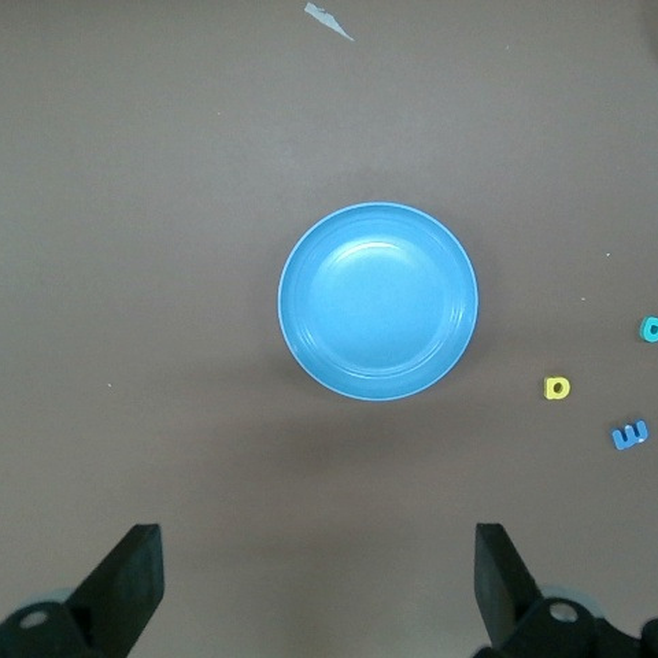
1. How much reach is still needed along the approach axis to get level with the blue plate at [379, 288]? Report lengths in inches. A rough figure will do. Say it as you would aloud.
fifteen inches
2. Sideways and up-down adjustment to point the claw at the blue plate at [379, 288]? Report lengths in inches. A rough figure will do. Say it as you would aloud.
one inch right, three inches up
